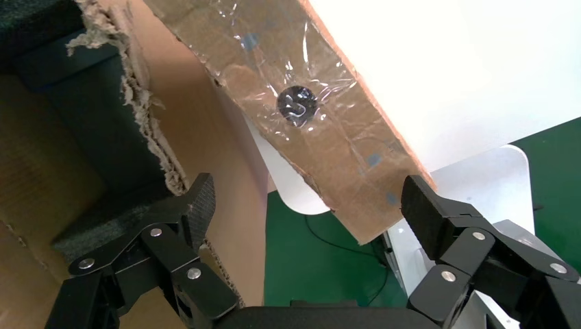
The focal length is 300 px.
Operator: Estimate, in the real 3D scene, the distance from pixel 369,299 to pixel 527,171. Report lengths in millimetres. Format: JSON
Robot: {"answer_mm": 1057}
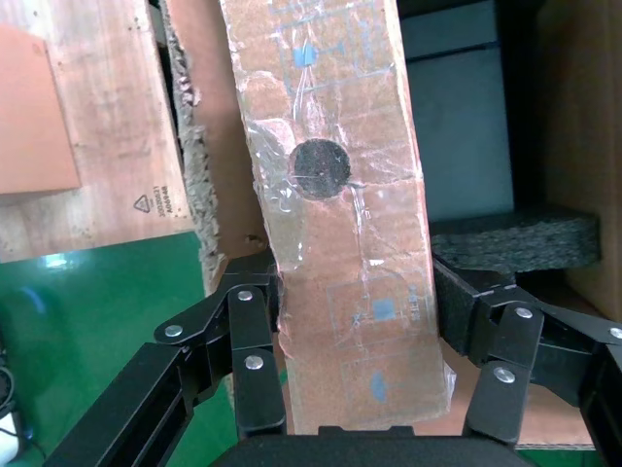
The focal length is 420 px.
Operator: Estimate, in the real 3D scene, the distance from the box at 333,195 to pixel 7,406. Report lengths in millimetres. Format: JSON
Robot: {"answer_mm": 1684}
